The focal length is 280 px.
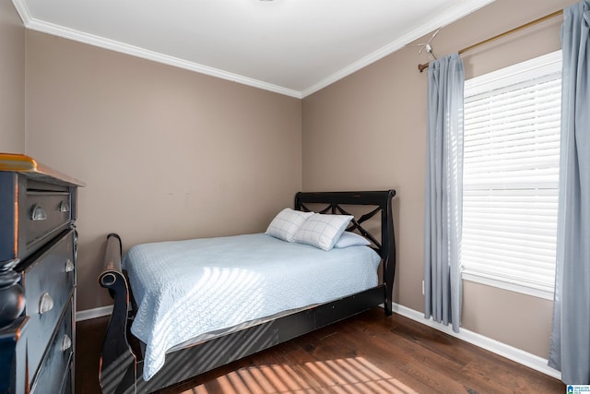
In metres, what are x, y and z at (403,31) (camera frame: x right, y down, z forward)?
(1.01, -1.54, 2.63)

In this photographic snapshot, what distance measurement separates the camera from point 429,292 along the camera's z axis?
2391 millimetres

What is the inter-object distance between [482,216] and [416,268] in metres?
0.76

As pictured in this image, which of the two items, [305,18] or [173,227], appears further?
[173,227]

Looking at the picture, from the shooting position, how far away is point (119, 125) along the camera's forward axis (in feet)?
9.47

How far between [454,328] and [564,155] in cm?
144

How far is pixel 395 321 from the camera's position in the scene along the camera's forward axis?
2.63 metres

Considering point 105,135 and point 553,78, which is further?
point 105,135

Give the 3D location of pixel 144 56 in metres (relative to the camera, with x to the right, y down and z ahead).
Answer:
(-1.61, -1.50, 3.01)

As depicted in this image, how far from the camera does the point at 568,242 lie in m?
1.64

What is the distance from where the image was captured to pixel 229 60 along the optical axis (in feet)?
10.5

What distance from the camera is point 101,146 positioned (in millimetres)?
2803

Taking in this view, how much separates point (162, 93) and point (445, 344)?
3.63 meters

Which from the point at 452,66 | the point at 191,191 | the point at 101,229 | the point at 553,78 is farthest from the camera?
the point at 191,191

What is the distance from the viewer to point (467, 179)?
2301 millimetres

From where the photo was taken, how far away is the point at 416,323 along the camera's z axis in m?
2.58

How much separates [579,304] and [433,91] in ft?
5.75

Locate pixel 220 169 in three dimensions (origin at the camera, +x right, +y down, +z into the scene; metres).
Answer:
(-0.93, -0.35, 3.52)

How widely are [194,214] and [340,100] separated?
7.43 feet

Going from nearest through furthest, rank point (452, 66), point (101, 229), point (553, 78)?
1. point (553, 78)
2. point (452, 66)
3. point (101, 229)

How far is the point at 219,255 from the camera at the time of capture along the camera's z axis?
2311 millimetres

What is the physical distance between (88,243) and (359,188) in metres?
2.85

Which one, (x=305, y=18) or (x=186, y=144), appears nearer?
(x=305, y=18)
